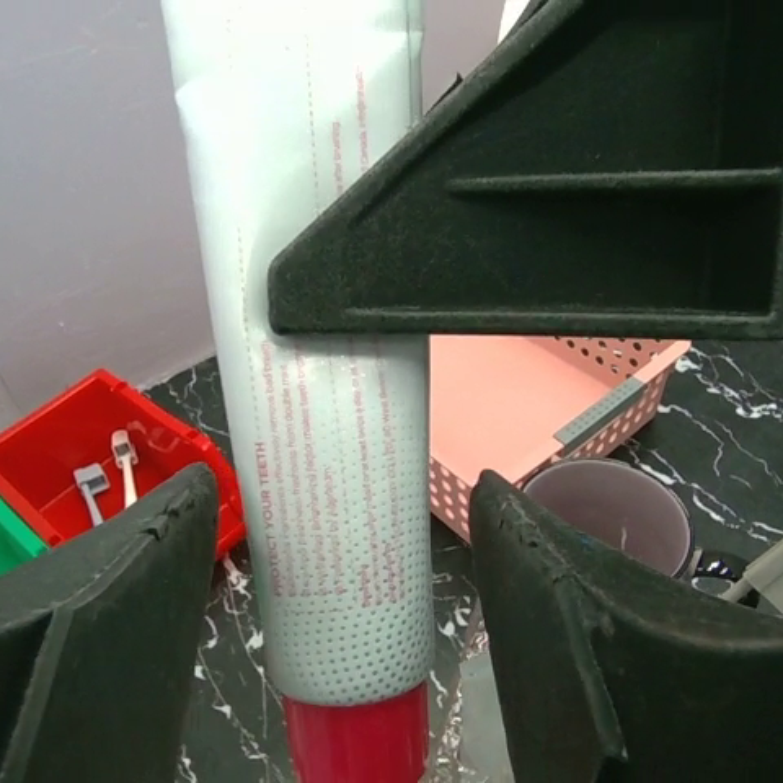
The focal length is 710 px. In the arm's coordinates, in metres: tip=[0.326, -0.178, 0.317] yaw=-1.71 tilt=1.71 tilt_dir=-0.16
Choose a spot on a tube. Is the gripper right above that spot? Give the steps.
Tube: pixel (296, 69)
Going straight down, the gripper lands at: (341, 482)
Offset right in the picture ~ 0.003 m
Offset up in the picture ~ 0.024 m
Picture right, in the arm's axes = (cos(yaw), sin(yaw)) = (cos(-1.71), sin(-1.71)) = (-0.139, -0.990)
Picture up, in the arm's axes = (-sin(yaw), cos(yaw)) = (0.990, -0.139)
Move = offset right * picture right + offset up * picture up = 0.003 * (-0.139, -0.990) + 0.024 * (0.990, -0.139) = (0.023, -0.006) m
New position = tip + move = (0.326, -0.178) + (0.023, -0.006) = (0.349, -0.184) m
Length of the move = sqrt(0.023**2 + (-0.006)**2) = 0.024 m
Lined up (within 0.02 m)? 0.024 >= 0.02, so no
